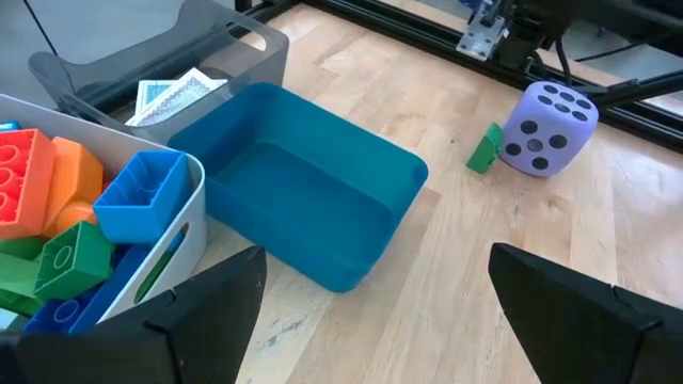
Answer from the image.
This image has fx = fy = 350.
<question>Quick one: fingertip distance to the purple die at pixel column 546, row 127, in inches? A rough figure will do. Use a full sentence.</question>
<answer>The straight-line distance between the gripper tips and the purple die at pixel column 546, row 127 is 14 inches.</answer>
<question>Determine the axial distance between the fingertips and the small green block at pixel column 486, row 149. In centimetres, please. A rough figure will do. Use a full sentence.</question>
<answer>The along-axis distance from the fingertips to the small green block at pixel column 486, row 149 works out to 28 centimetres.</answer>
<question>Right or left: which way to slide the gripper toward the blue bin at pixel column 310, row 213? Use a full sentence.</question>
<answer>From the hand's current position, the blue bin at pixel column 310, row 213 is to the left.</answer>
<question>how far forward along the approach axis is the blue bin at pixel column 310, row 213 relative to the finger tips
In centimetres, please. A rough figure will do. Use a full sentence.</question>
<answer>To be level with the blue bin at pixel column 310, row 213, the gripper must still advance 20 centimetres.</answer>
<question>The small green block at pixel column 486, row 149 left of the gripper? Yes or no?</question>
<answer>no</answer>
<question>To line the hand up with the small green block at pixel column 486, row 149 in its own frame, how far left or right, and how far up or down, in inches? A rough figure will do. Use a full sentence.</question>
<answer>It's 6 inches to the right and 1 inch down in the gripper's frame.</answer>
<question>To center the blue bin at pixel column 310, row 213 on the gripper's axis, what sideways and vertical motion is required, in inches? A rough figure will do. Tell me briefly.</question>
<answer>Go 2 inches to the left and 3 inches down.</answer>
